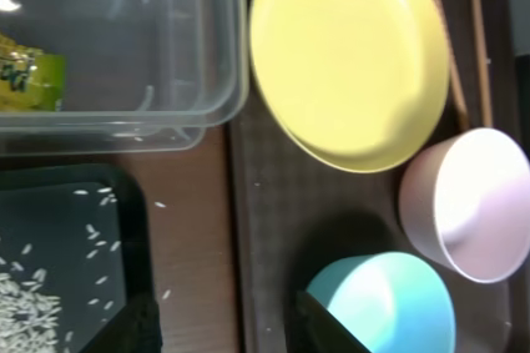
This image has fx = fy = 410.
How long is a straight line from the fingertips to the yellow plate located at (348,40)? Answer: 28.6 cm.
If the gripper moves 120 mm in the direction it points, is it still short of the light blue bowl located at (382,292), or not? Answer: Yes.
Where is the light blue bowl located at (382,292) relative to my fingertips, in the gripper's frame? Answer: 13.0 cm right, 15.3 cm down, 17.2 cm forward.
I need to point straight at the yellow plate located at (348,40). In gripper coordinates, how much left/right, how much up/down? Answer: 10.5 cm right, 2.3 cm up.
